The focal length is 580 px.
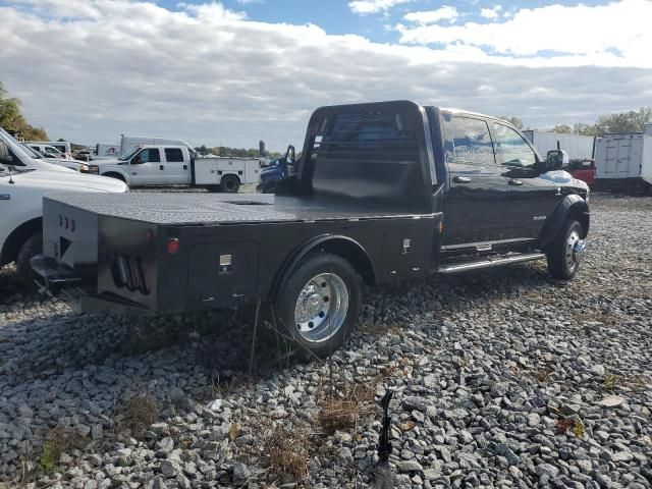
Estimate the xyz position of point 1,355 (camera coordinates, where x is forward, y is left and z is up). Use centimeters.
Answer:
(464, 260, -88)

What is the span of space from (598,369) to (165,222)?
3603mm

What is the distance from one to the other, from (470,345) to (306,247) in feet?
6.23

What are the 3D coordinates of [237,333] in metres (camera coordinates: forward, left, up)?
(5.10, 0.77, -0.78)

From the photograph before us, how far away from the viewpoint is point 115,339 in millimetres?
5023

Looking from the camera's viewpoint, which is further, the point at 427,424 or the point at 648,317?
the point at 648,317

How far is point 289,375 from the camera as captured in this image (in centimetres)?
436

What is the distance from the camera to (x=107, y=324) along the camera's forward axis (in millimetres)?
5375

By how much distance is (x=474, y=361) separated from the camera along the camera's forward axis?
189 inches

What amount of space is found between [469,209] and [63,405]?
14.2 feet

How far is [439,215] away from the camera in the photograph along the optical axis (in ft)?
18.5

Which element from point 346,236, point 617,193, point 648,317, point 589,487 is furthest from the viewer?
point 617,193

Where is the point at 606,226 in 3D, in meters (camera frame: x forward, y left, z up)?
(14.97, -7.24, 0.46)

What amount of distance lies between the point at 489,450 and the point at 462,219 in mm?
3131

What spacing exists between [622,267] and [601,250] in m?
1.84

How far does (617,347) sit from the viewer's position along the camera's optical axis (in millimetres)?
5301

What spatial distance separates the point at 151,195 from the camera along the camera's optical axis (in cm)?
609

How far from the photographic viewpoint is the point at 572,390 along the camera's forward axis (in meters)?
4.36

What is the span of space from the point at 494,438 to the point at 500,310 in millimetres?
3019

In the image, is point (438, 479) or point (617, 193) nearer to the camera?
point (438, 479)

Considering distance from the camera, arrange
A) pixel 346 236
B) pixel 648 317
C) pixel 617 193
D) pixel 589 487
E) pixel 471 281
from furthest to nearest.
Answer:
1. pixel 617 193
2. pixel 471 281
3. pixel 648 317
4. pixel 346 236
5. pixel 589 487

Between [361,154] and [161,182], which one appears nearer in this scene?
[361,154]

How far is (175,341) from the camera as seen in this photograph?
16.0 ft
